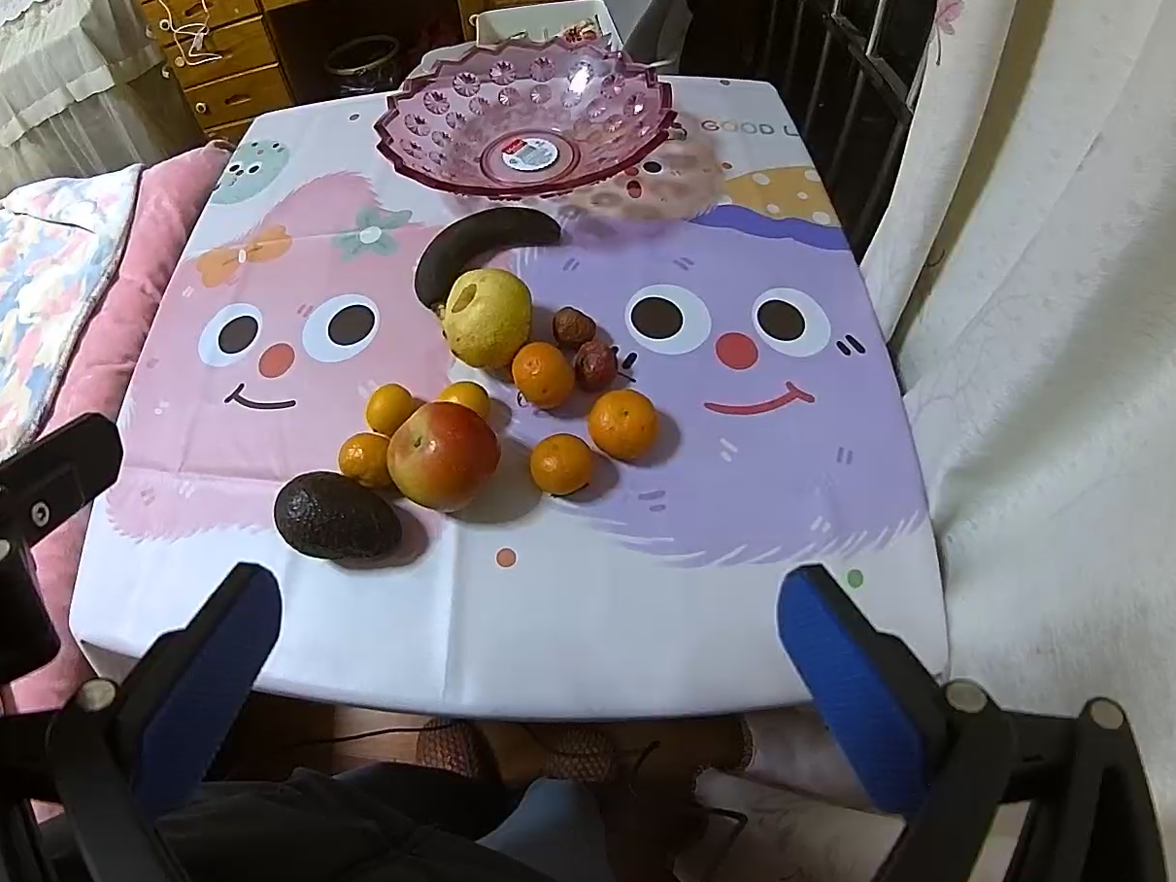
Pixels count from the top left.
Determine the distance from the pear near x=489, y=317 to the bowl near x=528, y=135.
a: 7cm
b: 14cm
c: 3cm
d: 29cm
d
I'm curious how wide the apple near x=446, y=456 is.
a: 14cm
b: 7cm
b
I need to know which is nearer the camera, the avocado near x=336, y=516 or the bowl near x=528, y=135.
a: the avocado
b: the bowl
a
